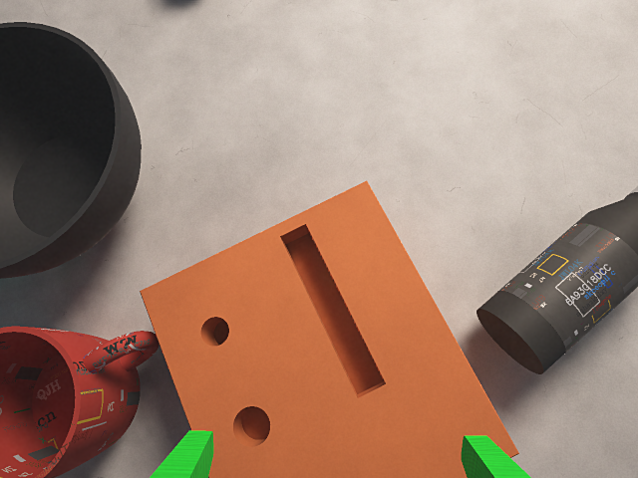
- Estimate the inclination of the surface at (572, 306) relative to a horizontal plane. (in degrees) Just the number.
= 9
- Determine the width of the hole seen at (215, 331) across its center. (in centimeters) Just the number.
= 1.4
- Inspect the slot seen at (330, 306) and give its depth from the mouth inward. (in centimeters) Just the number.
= 1.8
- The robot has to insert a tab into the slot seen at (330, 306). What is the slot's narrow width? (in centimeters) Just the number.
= 1.5
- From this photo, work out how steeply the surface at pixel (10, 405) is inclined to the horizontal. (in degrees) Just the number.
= 85
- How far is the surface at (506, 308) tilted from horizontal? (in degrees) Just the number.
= 44
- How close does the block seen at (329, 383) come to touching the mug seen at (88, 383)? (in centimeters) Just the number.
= 0.6
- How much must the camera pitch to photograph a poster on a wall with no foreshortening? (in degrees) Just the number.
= 75
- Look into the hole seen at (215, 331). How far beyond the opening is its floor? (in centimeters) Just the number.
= 2.1
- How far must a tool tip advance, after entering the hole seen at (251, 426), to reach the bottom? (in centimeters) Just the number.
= 1.7
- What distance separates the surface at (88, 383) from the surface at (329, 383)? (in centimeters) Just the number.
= 11.4
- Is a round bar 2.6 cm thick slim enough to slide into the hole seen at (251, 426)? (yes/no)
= No.
